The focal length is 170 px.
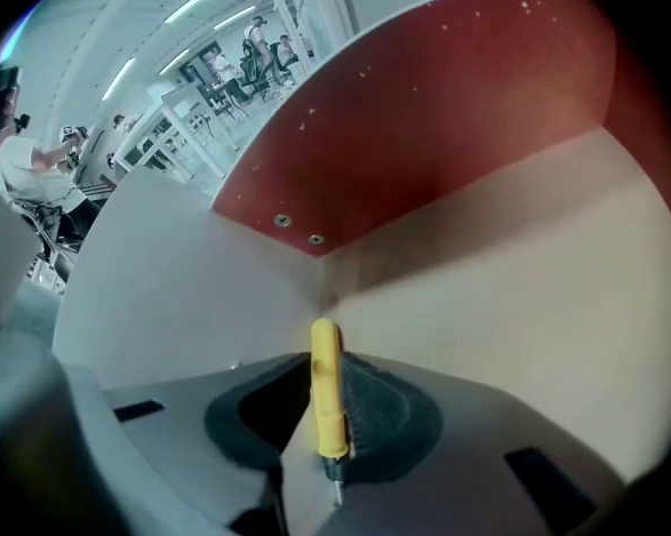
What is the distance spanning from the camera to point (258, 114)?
1.869 m

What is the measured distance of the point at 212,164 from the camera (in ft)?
3.536

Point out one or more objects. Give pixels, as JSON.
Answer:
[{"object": "screwdriver", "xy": [324, 375]}]

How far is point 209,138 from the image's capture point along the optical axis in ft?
7.269

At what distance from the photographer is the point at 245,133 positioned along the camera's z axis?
164.5cm
